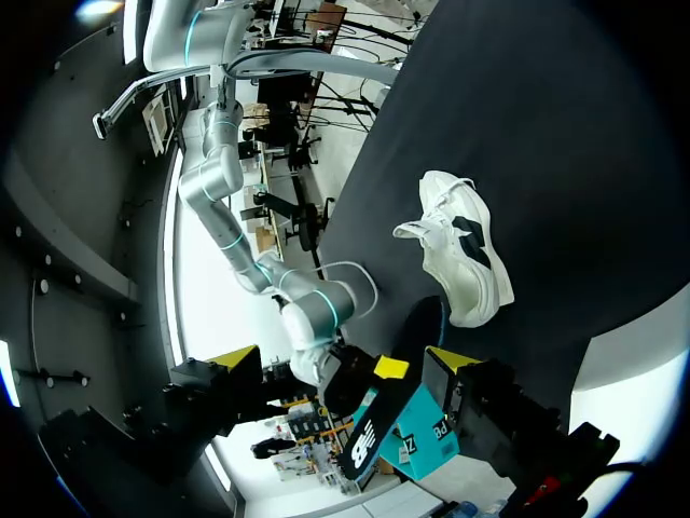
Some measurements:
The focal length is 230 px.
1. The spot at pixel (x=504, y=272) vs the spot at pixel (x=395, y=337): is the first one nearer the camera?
yep
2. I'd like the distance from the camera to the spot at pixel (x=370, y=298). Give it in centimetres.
approximately 80.1 centimeters
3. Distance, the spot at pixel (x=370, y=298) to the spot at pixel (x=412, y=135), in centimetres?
approximately 55.1 centimeters
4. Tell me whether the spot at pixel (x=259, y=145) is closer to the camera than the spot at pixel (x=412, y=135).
nope
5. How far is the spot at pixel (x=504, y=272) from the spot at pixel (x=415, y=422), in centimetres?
approximately 39.9 centimeters
